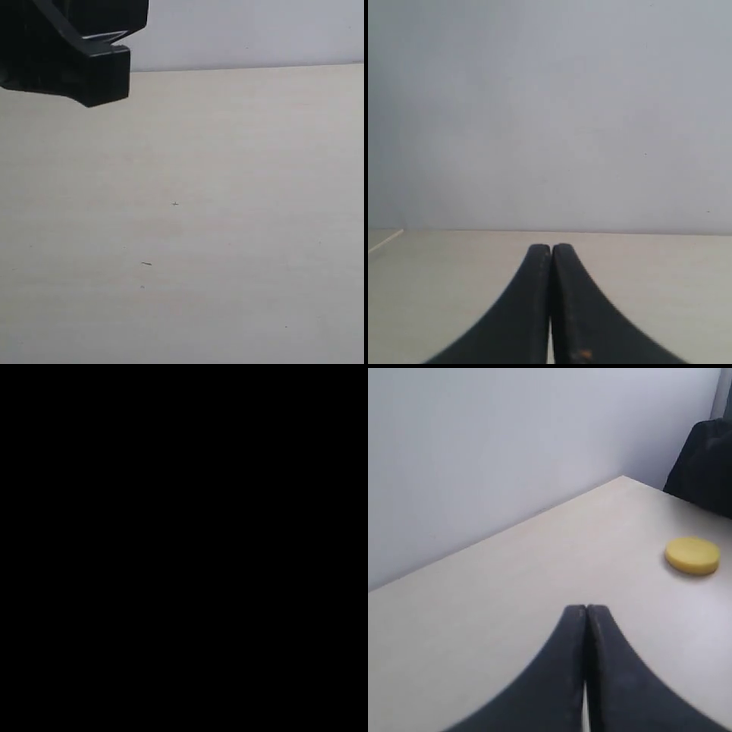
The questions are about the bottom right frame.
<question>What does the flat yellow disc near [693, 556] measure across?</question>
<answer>About 10.2 cm, judging by the image.</answer>
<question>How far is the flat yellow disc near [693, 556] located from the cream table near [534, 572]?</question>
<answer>I'd say 29.3 cm.</answer>
